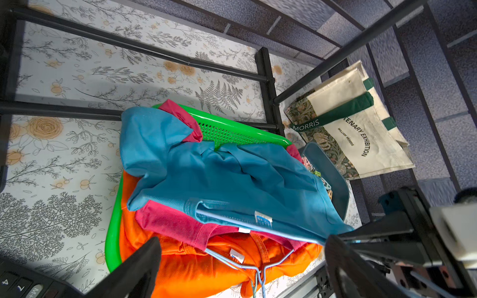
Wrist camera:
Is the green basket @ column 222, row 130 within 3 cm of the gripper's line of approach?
Nope
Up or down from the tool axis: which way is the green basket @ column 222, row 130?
Down
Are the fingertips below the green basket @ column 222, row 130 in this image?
Yep
